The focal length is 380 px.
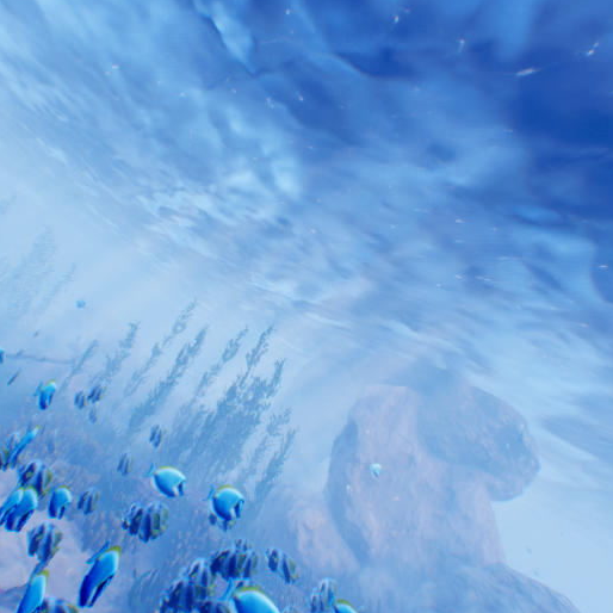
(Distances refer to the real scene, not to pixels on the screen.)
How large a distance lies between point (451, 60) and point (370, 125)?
8.62 feet

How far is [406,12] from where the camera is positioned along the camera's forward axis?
6663mm

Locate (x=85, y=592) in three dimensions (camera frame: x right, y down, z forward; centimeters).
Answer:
(-151, 193, 265)

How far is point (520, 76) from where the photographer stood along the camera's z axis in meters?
6.76

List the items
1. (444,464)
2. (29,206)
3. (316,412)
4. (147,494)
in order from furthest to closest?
1. (29,206)
2. (316,412)
3. (444,464)
4. (147,494)

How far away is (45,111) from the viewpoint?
64.9 ft

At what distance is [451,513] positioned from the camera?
1955 cm

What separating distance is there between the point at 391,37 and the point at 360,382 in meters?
22.6

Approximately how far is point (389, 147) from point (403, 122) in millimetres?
949

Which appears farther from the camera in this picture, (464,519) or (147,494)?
(464,519)

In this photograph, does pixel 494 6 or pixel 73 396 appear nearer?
pixel 494 6

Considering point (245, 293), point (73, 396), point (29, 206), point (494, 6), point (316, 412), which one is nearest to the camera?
point (494, 6)

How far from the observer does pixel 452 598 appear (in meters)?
14.8

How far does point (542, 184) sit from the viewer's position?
8559mm

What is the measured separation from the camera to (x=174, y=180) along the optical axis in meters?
19.0

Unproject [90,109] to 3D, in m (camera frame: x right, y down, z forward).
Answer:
(-10.15, -9.27, 16.68)

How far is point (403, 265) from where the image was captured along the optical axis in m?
14.8

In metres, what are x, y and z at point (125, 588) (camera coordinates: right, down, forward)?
(-4.76, 7.33, 10.23)

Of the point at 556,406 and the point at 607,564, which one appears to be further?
the point at 607,564

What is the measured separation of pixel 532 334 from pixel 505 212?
6.55 metres

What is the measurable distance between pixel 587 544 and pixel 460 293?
203ft

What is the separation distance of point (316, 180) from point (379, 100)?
4322mm

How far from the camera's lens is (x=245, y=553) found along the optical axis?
6252mm
